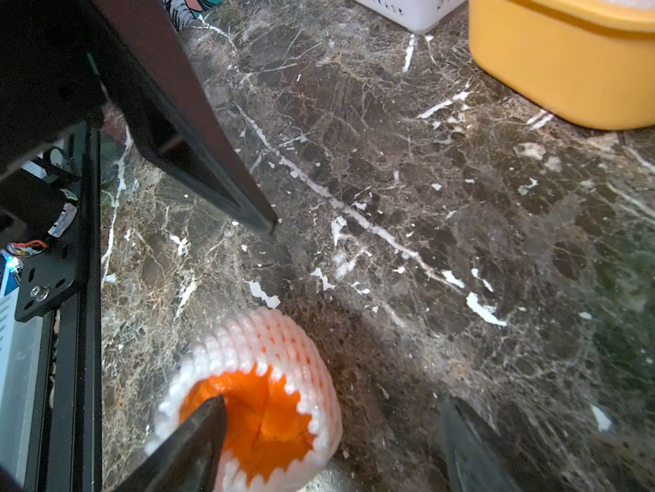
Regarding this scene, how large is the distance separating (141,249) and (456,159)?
0.27m

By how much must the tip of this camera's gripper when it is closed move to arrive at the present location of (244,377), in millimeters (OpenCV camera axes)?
(-32, -9, 4)

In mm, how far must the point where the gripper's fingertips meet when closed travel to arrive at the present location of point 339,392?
59

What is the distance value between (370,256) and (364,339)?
49mm

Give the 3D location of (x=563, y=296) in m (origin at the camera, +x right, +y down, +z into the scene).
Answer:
(0.118, 0.024, 0.135)

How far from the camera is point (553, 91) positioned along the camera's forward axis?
16.1 cm

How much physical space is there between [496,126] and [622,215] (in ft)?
0.28

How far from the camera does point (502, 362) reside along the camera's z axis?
0.13 m

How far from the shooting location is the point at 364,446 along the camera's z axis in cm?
13.4

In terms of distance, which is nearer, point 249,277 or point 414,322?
point 414,322

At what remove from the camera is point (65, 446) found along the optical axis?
18.9 cm

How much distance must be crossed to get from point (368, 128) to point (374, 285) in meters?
0.12

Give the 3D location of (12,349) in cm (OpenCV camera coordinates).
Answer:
(-27.7, 8.5, 24.2)

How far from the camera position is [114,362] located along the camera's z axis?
8.11 inches

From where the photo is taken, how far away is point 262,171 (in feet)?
0.80

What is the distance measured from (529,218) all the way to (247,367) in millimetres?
165

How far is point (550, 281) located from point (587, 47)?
0.346ft

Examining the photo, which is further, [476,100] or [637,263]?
[476,100]

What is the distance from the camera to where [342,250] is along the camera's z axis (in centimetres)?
18.5

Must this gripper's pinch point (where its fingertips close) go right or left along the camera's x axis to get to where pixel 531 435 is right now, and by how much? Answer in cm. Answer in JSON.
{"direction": "right", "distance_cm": 8.8}

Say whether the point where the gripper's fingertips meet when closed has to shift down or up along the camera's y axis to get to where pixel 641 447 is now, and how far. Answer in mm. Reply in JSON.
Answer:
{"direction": "down", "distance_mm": 21}

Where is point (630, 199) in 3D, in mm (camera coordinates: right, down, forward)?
(160, -23, 144)

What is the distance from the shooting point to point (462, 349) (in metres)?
0.14

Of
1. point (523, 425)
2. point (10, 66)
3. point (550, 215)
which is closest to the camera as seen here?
point (10, 66)

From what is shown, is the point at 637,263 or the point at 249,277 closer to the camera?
the point at 637,263

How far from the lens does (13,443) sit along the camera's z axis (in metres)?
0.20

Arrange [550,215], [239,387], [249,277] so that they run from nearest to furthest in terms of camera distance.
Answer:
[239,387] → [550,215] → [249,277]
